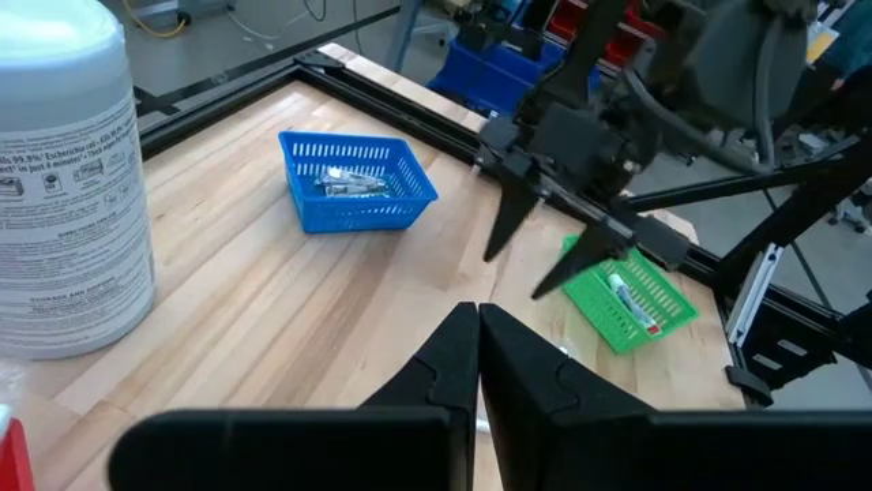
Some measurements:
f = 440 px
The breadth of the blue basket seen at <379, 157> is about 0.16 metres.
